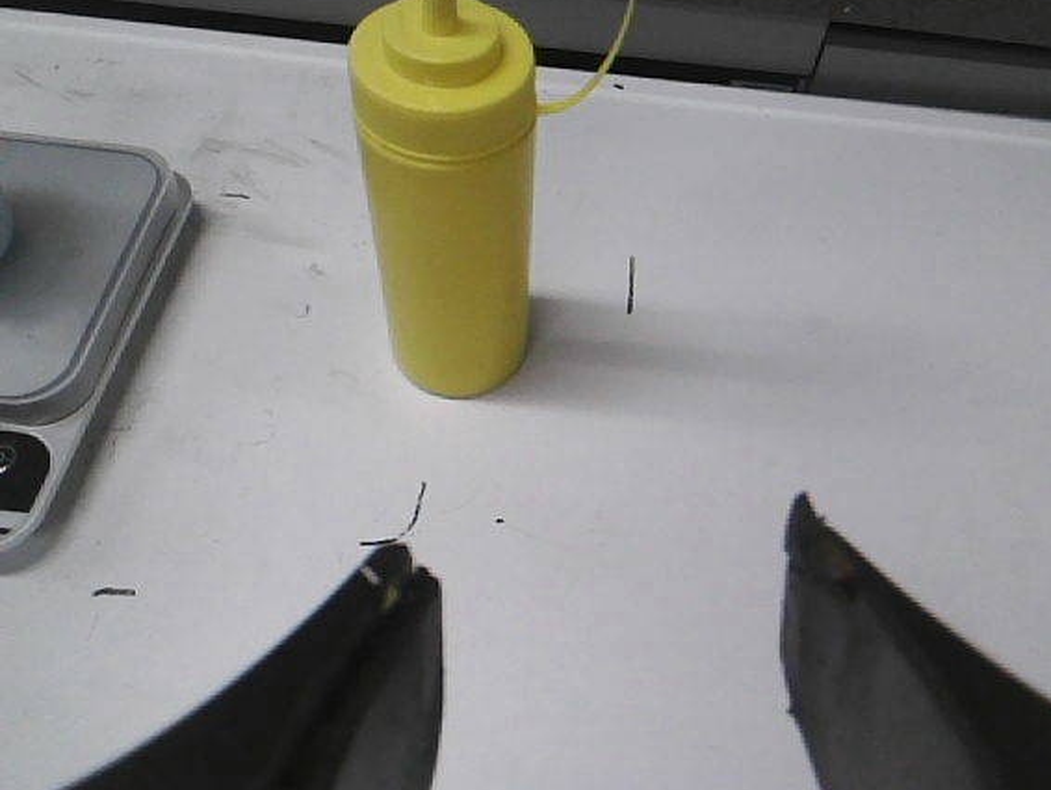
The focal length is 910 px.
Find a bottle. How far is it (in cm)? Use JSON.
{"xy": [442, 67], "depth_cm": 28.3}
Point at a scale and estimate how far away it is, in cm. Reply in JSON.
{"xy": [97, 216], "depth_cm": 41.0}
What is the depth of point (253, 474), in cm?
38.5
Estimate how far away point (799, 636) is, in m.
0.106
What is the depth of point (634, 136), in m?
0.532
